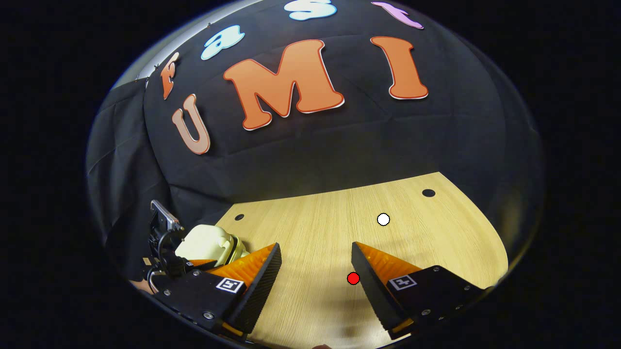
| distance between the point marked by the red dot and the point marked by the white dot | 22.6 centimeters. |
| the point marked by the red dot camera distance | 29.0 centimeters. |
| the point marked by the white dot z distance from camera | 43.4 centimeters. |
